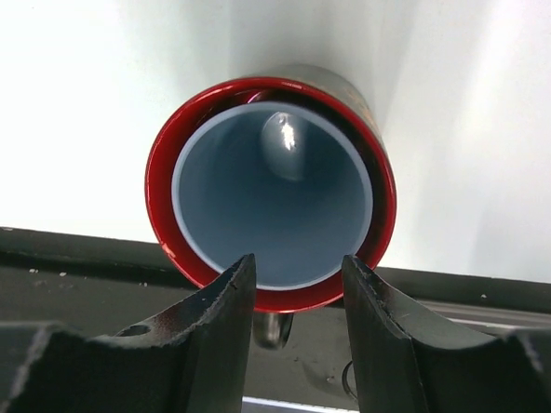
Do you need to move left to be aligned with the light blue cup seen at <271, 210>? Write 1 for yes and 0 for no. 1
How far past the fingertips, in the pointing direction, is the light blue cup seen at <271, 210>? I'd say 2.1 inches.
